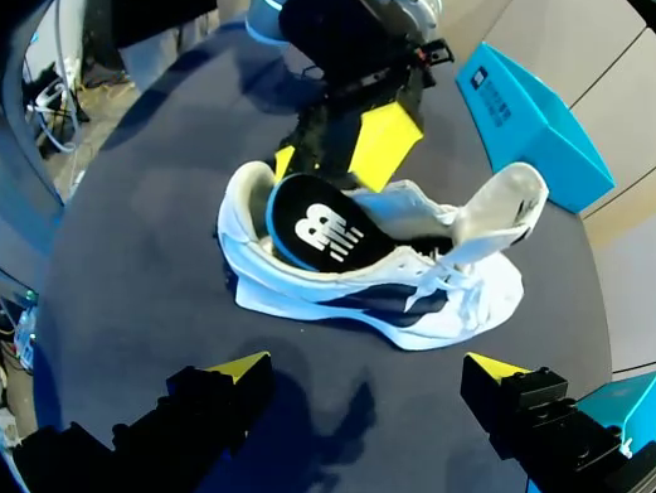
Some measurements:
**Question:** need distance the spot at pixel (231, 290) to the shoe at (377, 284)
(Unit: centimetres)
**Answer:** 13.8 cm

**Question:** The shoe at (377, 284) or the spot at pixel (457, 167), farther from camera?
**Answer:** the spot at pixel (457, 167)

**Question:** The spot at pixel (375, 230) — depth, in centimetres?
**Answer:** 19.7 cm

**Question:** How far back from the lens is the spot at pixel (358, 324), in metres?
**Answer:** 0.237 m

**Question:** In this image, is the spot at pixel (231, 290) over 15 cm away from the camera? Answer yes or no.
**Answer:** yes

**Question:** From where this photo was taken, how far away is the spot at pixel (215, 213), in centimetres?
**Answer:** 25.9 cm

